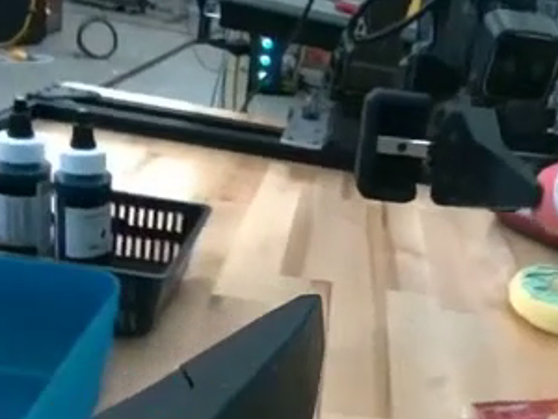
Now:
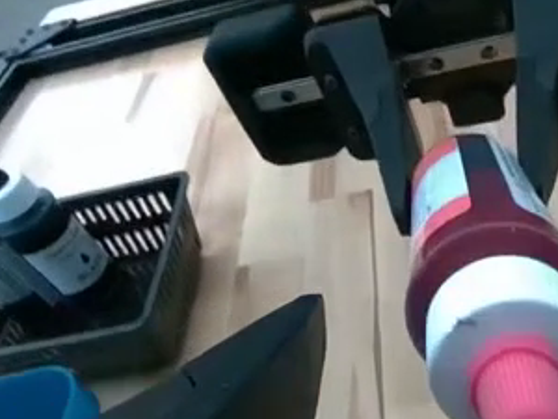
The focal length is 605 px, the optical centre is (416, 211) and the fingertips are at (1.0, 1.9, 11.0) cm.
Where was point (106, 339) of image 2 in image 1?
[131, 277]
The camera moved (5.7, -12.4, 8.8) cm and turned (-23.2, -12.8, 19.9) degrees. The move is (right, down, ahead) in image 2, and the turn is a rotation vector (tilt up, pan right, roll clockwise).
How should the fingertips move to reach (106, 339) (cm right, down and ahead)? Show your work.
Same point in image 1: (131, 277)
Lens distortion: small
Without the rotation = (131, 277) rotated by (23.2, 12.8, -19.9) degrees = (275, 102)
Shift in y = 102 - 339 = -237 px
Pixels from centre = 102 - 211 = -109 px
Depth = (focal length * move down - pixels from centre * move ahead) / shift = (605 * (-12.4) - (-109) * 8.8) / (-237) = (-7502 - (-959.2)) / (-237) = -6542.8 / (-237) = 27.6 cm
Right of the camera = (x - centre x) * depth / focal length = (106 - 416) * 27.6 / 605 = -14.1 cm
Down from the camera = (y - centre y) * depth / focal length = (339 - 211) * 27.6 / 605 = 5.8 cm
Offset = (right, down, depth) - fingertips = (-14.1, 5.8, 27.6) - (1.0, 1.9, 11.0) = (-15.1, 3.9, 16.6) cm
Between the fingers? no
